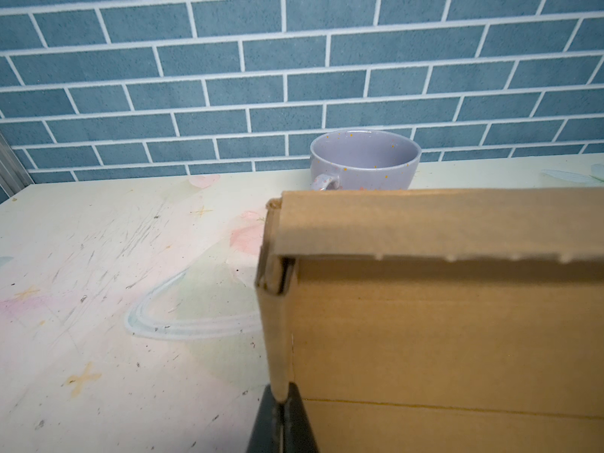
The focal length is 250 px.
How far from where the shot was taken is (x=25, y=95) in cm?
38.3

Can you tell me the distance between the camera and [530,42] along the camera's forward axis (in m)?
0.42

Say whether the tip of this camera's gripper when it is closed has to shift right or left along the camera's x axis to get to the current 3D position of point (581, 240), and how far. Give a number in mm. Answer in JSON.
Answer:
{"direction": "right", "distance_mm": 75}

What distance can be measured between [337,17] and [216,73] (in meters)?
0.19

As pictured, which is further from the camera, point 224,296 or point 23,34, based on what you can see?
point 23,34

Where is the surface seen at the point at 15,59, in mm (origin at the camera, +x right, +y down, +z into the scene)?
(-425, -232, 359)

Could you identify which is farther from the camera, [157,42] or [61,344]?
[157,42]

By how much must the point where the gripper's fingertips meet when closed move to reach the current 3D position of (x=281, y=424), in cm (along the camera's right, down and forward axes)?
(0.3, -0.4, -1.9)

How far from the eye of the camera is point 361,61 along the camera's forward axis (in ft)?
1.34

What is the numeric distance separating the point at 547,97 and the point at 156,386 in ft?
2.14

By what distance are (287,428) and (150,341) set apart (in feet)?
0.58

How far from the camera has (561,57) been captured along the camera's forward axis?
43.7 cm

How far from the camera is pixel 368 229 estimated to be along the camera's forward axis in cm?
6.7

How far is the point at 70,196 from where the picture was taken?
382 millimetres

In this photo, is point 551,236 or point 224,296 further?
point 224,296

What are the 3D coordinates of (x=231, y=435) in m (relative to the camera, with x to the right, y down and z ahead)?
(-0.044, 0.122, 0.146)

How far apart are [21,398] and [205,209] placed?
0.25 m

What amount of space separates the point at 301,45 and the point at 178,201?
278mm

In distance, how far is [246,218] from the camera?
0.33m

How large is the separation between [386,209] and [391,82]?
0.42m

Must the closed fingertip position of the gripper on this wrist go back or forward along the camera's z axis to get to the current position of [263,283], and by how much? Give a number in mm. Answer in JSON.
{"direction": "back", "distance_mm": 29}

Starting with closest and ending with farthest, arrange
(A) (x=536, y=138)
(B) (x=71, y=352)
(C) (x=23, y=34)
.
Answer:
(B) (x=71, y=352) < (C) (x=23, y=34) < (A) (x=536, y=138)

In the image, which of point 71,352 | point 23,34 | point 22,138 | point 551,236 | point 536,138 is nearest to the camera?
point 551,236

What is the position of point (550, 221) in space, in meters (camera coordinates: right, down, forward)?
(0.064, -0.001, 0.073)

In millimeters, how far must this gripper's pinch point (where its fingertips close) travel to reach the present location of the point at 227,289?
162

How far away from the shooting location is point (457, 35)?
15.99 inches

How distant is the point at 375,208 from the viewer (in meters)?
0.08
